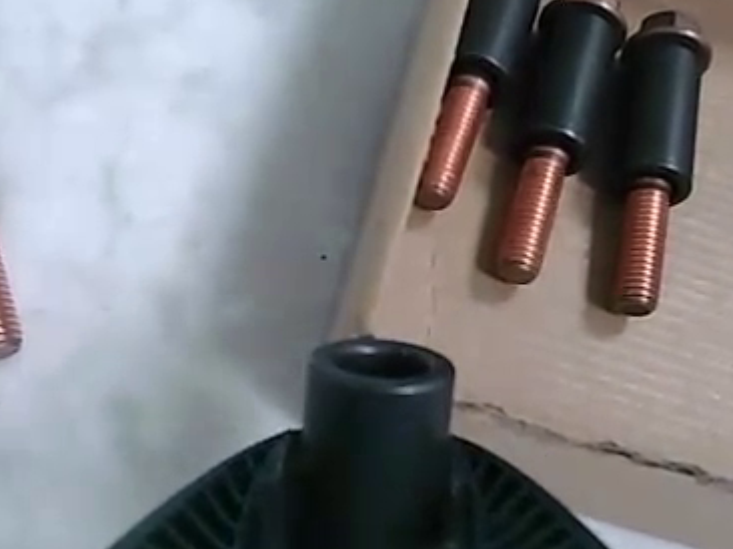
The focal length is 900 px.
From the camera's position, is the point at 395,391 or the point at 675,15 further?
the point at 675,15

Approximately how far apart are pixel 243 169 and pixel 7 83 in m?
0.051

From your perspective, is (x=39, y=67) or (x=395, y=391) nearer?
(x=395, y=391)

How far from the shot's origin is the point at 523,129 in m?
0.197

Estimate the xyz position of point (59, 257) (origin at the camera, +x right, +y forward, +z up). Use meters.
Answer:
(-0.060, 0.179, 0.003)

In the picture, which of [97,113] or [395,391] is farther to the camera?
[97,113]

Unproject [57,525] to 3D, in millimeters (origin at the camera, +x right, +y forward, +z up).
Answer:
(-54, 159, -44)

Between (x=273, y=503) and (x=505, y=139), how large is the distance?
0.117 m

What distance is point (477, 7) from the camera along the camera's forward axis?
0.202m

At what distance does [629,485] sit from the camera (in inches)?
5.91

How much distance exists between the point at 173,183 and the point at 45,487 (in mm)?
66

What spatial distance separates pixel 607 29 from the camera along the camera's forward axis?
0.205 m

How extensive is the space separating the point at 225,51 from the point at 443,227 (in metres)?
0.063

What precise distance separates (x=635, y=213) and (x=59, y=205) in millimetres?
120

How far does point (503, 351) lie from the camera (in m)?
0.187

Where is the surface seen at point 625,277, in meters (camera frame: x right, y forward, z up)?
(0.055, 0.191, -0.001)

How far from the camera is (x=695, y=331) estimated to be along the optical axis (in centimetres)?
19.8

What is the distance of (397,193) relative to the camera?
0.469 ft

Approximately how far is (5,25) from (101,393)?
0.276 feet

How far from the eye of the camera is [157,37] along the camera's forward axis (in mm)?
204

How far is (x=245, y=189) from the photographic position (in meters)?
0.192
